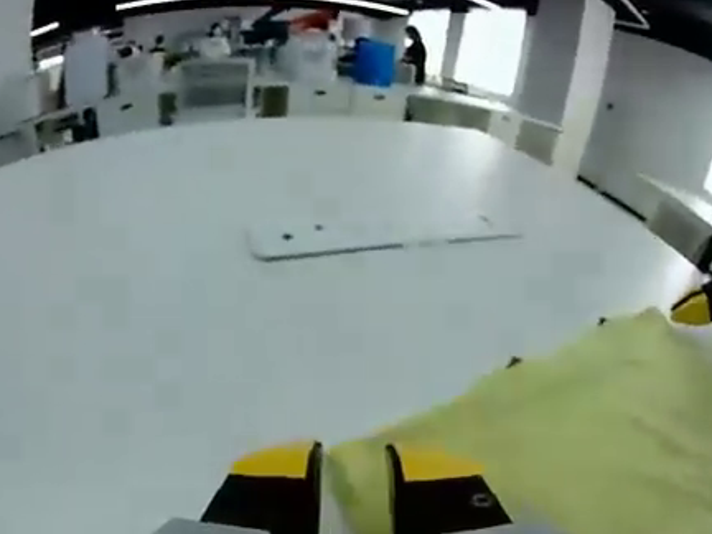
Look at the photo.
> What's the spatial distance between the garment at pixel (604,452) and the thin flat white rectangular panel at pixel (383,236)? Write numbers in words.
Twenty-five centimetres
> Which is farther from the spot the photo was taken from, the broad white table at pixel (109,318) or the garment at pixel (604,452)?
The broad white table
> So which is further, the spot at (116,79) or the spot at (562,124)?
The spot at (562,124)
